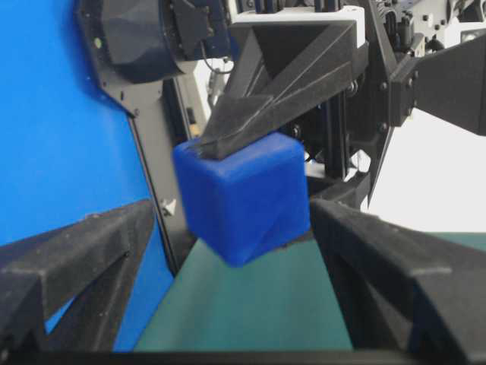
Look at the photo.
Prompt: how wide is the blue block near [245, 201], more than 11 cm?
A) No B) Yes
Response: A)

